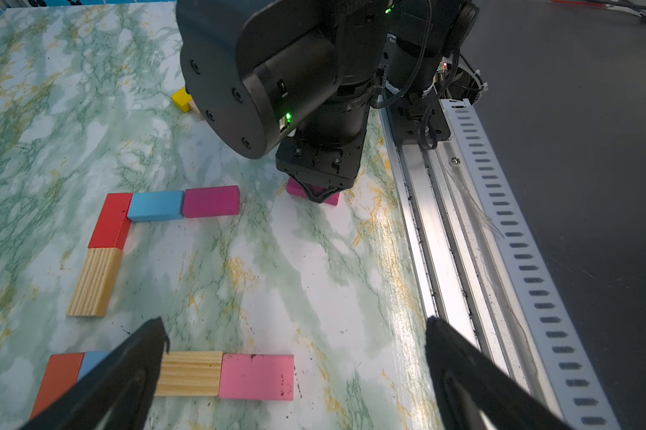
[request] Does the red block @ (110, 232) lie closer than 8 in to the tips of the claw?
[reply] nope
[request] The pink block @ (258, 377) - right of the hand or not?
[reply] nope
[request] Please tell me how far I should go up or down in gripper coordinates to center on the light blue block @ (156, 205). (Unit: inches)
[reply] down by 2.9 in
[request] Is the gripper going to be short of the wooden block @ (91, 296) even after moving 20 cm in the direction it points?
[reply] nope
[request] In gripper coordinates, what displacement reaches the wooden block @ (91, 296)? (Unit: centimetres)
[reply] left by 18.7 cm, then down by 12.1 cm, then forward by 12.1 cm
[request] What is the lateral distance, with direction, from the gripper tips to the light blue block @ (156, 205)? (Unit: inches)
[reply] left by 5.8 in
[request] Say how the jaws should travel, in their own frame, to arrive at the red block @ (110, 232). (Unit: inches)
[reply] left by 7.4 in, then down by 3.5 in, then forward by 6.7 in
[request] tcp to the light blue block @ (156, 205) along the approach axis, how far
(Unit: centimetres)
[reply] 19.5 cm
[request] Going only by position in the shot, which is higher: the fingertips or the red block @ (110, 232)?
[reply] the red block @ (110, 232)
